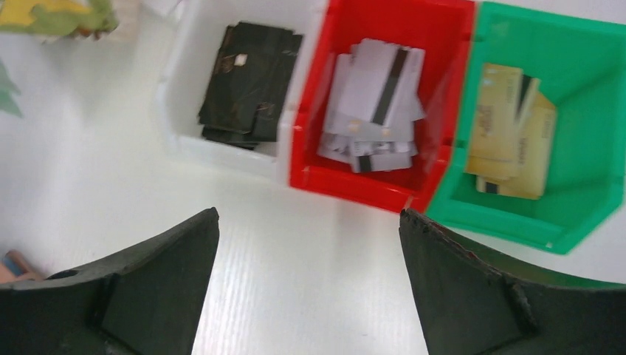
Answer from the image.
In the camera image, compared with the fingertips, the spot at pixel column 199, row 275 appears lower.
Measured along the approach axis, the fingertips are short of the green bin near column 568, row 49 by 17 centimeters.
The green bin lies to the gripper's right.
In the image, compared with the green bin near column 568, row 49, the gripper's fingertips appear lower.
